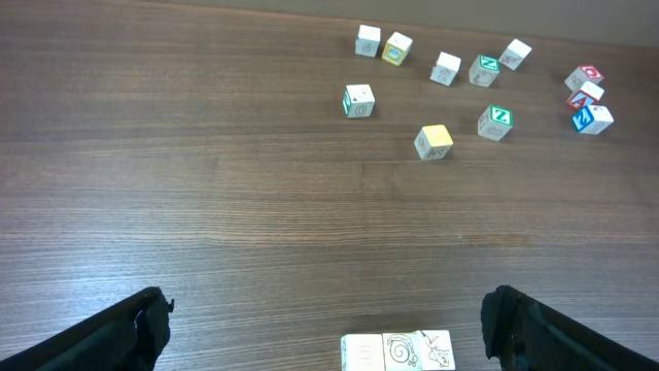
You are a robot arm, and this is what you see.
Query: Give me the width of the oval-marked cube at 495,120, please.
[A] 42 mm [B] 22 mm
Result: [A]
